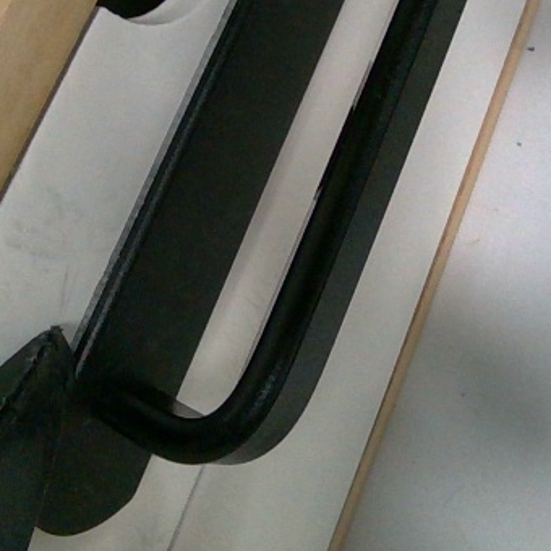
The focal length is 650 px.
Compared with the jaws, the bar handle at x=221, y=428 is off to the left.
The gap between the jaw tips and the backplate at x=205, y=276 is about 2.4cm.
